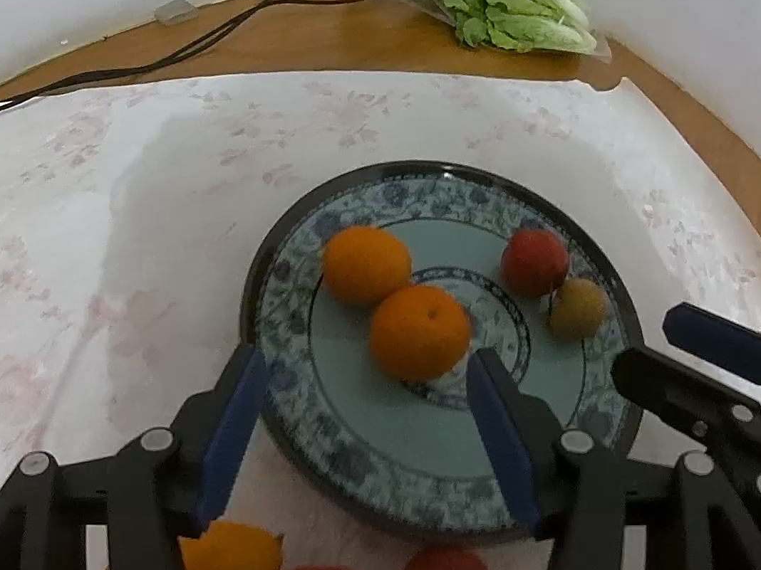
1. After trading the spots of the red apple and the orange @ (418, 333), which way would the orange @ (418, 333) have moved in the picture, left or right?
Right.
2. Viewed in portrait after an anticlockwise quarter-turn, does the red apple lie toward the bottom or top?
Top.
